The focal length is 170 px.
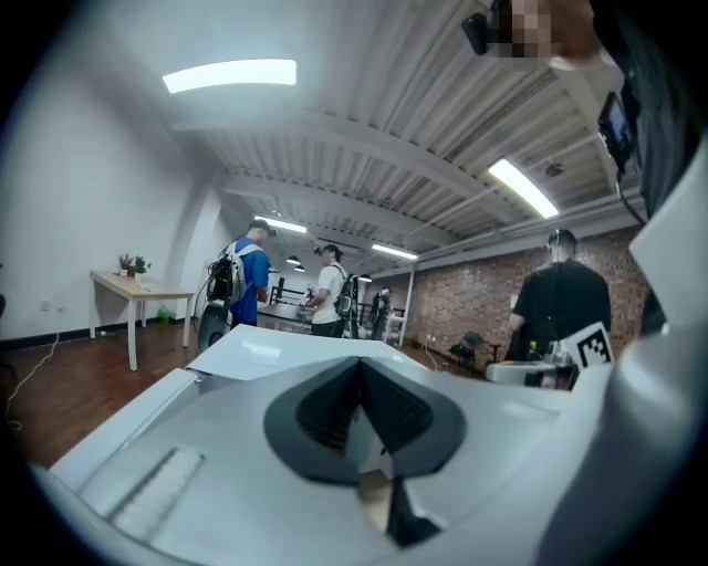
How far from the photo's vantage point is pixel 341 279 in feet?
4.56

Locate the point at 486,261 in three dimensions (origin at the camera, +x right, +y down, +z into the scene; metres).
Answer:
(2.323, -0.357, 2.508)

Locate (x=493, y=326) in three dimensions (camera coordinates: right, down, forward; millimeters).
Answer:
(2190, 715, 2144)

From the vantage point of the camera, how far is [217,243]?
2.71 metres

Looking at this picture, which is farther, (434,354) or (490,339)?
(434,354)

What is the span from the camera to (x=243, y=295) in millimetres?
1045

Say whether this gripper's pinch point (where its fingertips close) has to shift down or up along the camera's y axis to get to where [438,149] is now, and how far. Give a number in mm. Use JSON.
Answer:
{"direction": "up", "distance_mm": 1411}

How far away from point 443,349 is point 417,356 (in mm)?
640

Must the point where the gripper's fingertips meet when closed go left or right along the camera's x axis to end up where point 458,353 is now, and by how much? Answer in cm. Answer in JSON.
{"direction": "right", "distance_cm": 165.0}

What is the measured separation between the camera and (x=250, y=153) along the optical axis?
1.70m

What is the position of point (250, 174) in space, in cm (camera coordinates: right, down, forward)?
(-168.9, -174.2, 216.6)

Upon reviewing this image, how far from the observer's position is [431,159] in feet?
4.56

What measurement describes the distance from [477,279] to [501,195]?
152.9 centimetres

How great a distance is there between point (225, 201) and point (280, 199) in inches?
45.28

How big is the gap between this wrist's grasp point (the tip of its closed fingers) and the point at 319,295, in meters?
1.24

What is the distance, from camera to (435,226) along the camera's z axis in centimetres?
293.0

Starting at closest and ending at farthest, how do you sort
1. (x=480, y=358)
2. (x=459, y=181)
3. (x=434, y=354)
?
(x=459, y=181) → (x=480, y=358) → (x=434, y=354)

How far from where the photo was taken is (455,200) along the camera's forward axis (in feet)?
6.83

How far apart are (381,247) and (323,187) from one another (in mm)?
1633

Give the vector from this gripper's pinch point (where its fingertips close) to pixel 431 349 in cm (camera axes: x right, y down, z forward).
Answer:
(166.5, 144.0, 318.9)

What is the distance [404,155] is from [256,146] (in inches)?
71.46

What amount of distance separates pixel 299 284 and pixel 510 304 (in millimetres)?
4669

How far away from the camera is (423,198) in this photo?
2.23m

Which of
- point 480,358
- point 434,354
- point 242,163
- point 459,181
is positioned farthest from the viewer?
point 434,354

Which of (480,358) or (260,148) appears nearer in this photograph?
(260,148)

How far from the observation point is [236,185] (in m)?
2.17
